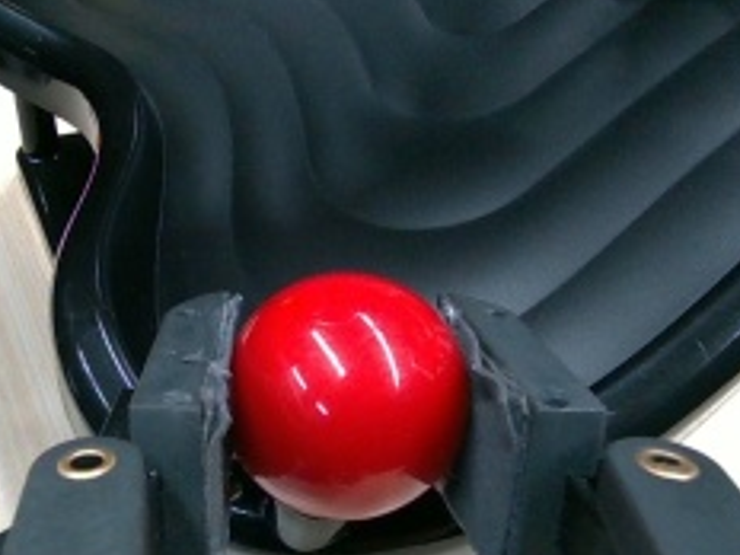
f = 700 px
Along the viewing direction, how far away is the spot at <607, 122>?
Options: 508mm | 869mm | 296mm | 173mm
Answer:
173mm
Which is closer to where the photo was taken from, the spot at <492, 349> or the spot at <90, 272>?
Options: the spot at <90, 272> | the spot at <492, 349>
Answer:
the spot at <492, 349>
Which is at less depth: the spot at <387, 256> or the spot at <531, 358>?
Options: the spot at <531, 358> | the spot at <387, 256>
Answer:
the spot at <531, 358>
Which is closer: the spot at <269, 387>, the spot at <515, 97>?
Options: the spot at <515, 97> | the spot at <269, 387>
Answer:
the spot at <269, 387>
